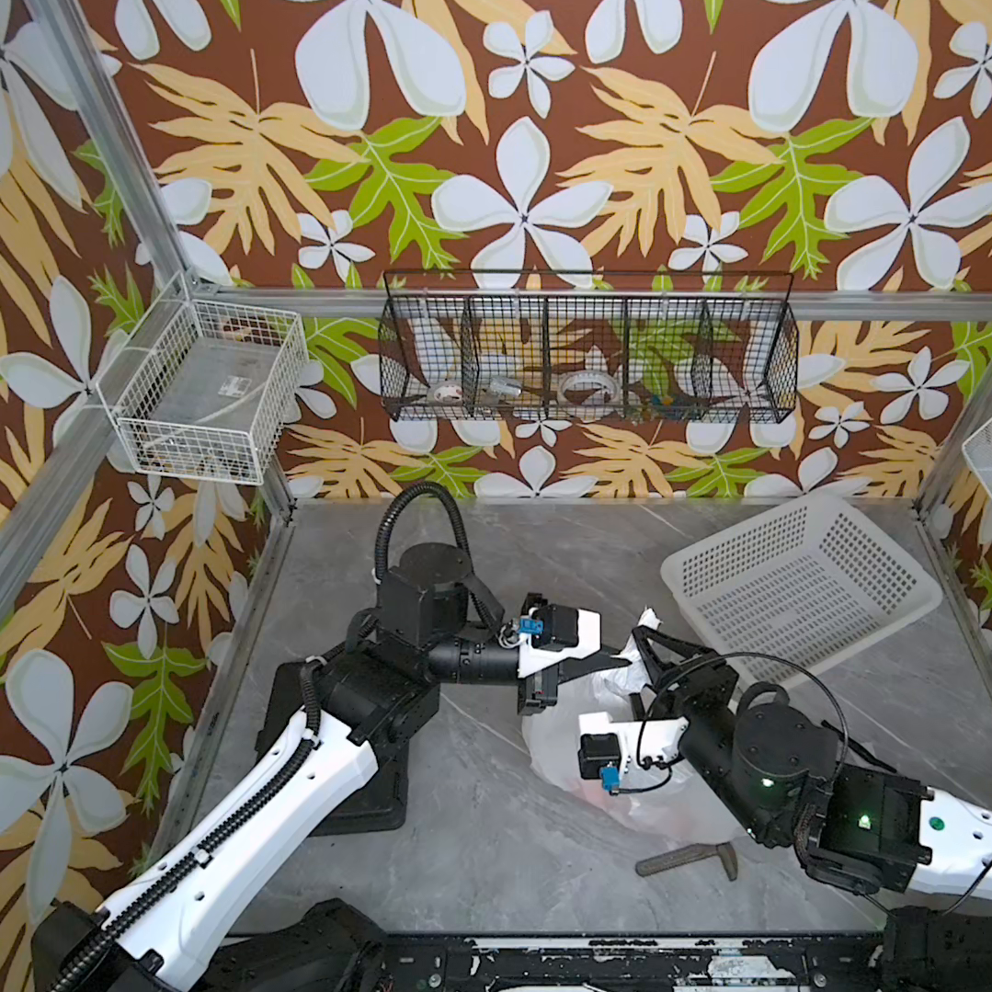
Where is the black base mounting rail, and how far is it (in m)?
(843, 963), 0.766 m
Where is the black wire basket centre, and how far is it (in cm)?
(503, 344), 100.9 cm
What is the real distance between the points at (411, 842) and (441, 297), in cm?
72.4
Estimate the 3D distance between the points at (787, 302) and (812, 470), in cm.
37.8
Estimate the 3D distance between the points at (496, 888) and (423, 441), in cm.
72.2
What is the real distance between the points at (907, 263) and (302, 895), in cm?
114.0
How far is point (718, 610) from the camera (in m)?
1.071
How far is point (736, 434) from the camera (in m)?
1.154
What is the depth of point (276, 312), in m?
0.923
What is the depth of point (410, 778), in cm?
90.0
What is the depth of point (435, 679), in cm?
54.6
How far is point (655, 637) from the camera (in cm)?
62.1
